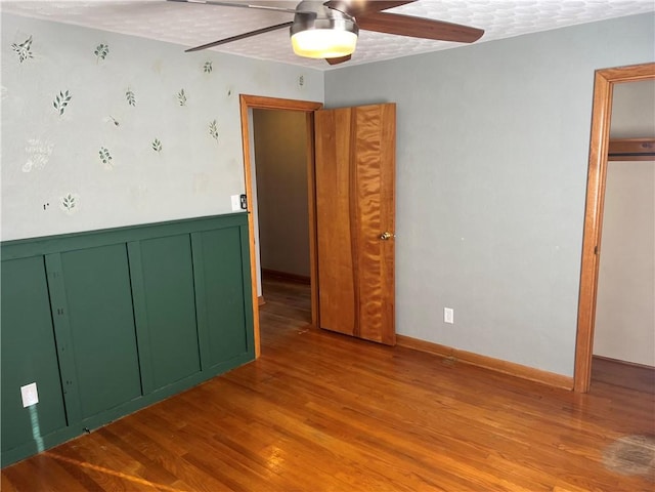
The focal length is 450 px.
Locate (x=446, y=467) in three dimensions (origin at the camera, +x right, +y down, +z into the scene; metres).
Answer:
(0.61, 1.13, 2.31)

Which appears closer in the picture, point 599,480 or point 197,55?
point 599,480

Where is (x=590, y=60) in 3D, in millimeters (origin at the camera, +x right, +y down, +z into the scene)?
(1585, -1116, 2742)

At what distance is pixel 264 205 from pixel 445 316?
3390 mm

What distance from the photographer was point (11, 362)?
7.85 feet

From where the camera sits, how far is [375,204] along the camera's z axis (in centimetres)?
372

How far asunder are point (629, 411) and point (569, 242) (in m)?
1.09

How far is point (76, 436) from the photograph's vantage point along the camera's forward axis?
2664mm

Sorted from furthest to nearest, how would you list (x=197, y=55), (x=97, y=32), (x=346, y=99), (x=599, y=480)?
(x=346, y=99) → (x=197, y=55) → (x=97, y=32) → (x=599, y=480)

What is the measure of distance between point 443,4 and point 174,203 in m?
2.03

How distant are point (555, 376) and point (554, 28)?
2272 millimetres

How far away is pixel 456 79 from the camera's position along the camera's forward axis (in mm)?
3293

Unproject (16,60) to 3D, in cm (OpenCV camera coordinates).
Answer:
(-158, -94, 231)

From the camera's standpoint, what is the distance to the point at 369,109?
360 cm

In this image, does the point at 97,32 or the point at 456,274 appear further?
the point at 456,274

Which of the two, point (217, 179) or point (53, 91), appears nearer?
point (53, 91)

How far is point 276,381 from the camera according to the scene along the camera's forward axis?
330cm

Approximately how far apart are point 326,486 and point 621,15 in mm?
3017

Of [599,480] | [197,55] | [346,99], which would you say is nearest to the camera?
[599,480]

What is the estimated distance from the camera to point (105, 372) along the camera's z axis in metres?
2.79

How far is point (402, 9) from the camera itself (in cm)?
232

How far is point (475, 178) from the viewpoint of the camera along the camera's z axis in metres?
3.31

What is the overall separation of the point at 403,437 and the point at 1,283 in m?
2.30
